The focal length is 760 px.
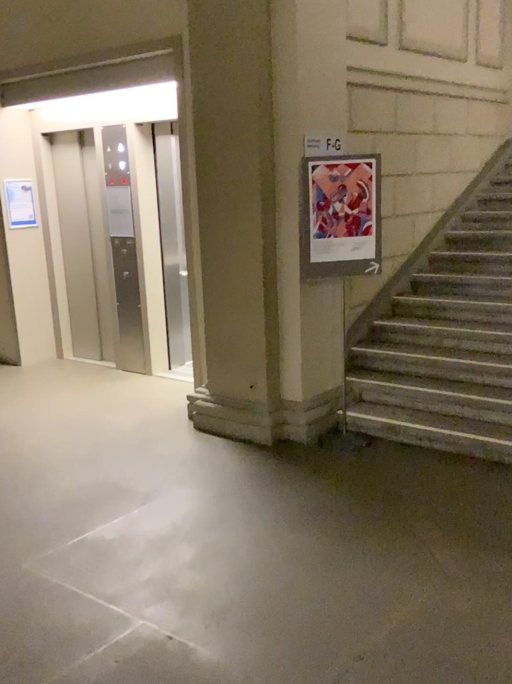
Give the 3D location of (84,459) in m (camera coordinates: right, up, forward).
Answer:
(-1.09, -0.75, 4.80)

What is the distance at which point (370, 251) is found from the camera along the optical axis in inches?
189

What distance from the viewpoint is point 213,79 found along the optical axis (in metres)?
4.85

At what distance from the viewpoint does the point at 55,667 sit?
270cm

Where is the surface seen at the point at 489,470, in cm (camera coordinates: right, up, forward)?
(135, -74, 437)

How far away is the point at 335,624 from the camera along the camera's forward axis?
2.91 m

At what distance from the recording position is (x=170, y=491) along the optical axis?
4279mm

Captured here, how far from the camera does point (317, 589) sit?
317 cm

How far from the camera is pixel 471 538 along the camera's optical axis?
3559mm

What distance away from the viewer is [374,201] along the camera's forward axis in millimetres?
4789

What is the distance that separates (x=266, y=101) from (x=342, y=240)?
3.16 feet

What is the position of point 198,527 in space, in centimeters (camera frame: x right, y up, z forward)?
(-29, -94, 381)

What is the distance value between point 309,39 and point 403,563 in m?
3.17

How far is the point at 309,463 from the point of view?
4.65 m

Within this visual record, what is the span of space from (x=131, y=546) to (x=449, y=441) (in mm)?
2157
